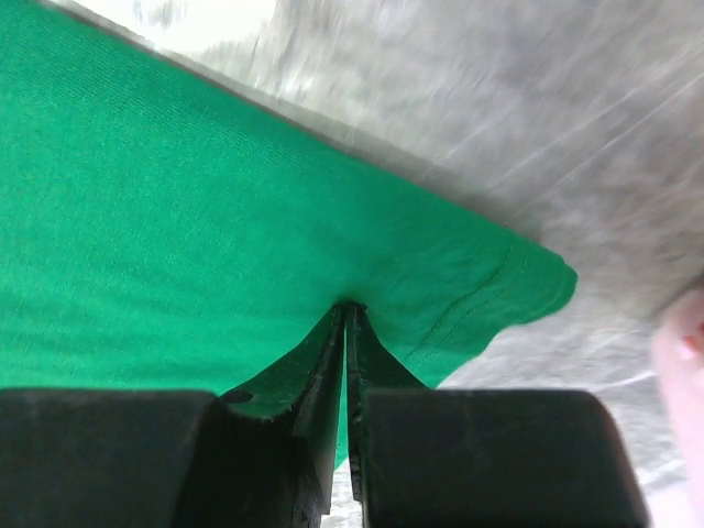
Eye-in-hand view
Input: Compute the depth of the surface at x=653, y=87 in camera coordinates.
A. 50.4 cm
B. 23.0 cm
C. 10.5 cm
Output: C
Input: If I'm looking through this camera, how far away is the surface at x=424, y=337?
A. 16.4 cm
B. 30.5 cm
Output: A
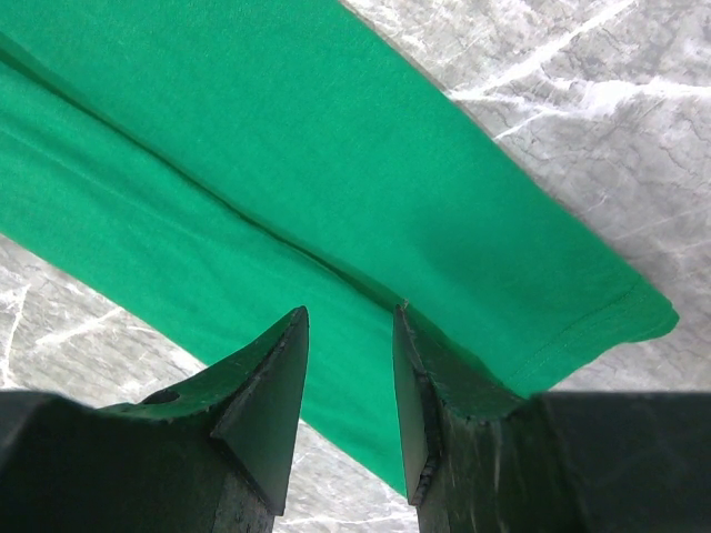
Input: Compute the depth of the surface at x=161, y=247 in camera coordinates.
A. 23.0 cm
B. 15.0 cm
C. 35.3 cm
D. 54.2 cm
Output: A
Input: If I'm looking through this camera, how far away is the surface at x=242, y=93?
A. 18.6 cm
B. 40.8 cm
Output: A
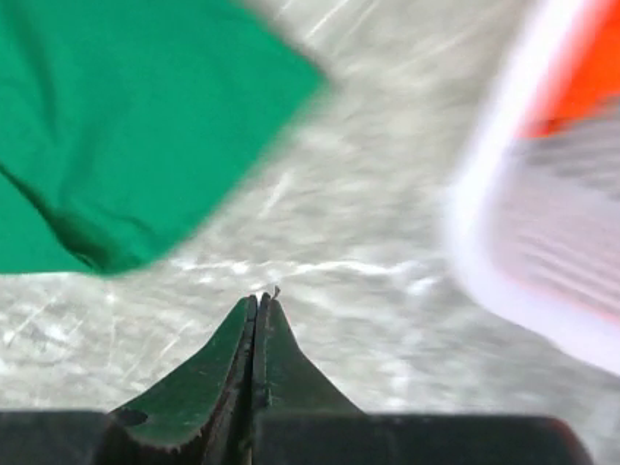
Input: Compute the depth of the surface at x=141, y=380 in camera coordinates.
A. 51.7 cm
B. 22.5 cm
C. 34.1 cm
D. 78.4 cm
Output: C
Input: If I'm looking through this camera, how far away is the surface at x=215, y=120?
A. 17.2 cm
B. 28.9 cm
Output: B
